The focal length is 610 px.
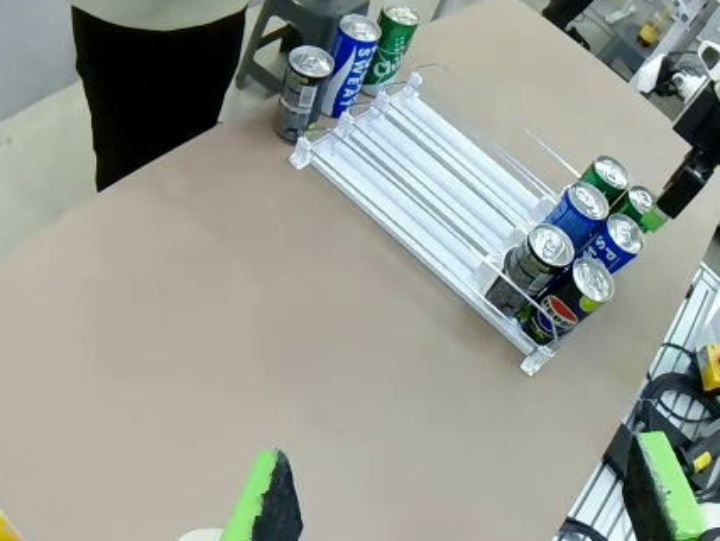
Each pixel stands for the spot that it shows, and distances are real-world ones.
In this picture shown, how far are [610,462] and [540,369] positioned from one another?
0.248 metres

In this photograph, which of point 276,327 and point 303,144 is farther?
point 303,144

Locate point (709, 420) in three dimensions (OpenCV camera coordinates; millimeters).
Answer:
(567, 245, 867)

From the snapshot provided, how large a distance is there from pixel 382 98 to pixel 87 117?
53.42 inches

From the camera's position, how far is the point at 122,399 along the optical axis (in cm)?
52.4

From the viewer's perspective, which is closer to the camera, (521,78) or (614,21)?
(521,78)

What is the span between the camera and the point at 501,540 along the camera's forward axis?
547 millimetres

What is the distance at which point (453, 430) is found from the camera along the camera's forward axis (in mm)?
599

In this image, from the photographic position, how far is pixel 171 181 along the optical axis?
663 millimetres

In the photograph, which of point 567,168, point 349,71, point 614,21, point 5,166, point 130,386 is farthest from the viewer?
point 614,21

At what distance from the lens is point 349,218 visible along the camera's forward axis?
2.306 feet

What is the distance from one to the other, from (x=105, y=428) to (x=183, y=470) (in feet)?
0.263

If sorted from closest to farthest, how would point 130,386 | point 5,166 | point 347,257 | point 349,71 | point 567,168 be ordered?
point 130,386
point 347,257
point 349,71
point 567,168
point 5,166

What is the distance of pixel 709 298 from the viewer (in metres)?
1.029

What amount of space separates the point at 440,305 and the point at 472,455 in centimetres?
17.2

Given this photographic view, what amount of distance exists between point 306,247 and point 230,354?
0.498 feet

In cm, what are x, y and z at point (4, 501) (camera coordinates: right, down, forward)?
(-31.3, 19.5, 44.4)

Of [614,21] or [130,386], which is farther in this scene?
[614,21]

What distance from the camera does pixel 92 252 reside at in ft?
1.938

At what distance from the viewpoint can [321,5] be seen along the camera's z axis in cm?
155.9

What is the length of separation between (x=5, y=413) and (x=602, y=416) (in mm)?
629

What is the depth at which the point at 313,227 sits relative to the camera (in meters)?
0.683

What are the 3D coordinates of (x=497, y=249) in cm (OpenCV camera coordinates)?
(16.7, -2.6, 73.4)
